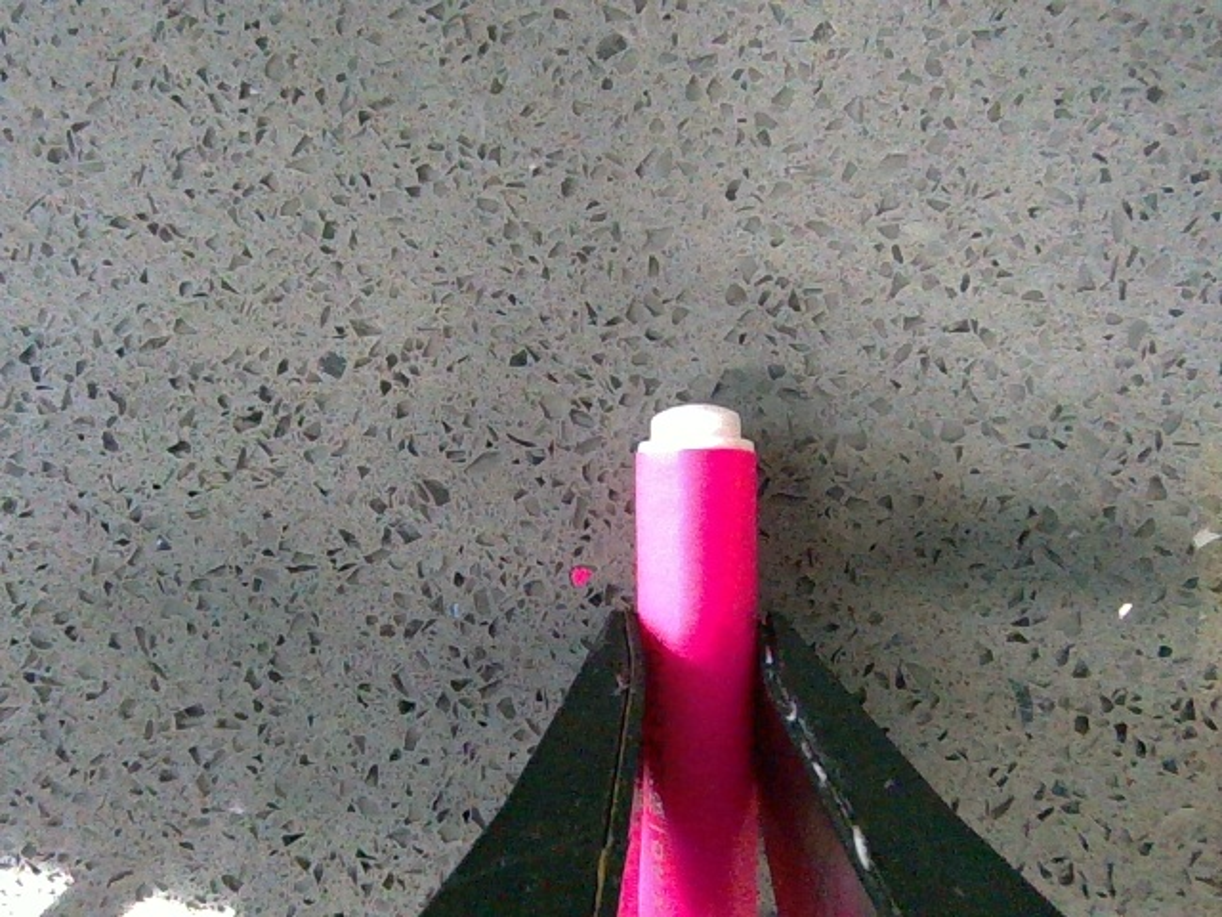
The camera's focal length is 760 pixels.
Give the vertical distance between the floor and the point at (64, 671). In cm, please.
Its height is 0.0cm.
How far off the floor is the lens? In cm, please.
The camera is at 10.6cm.
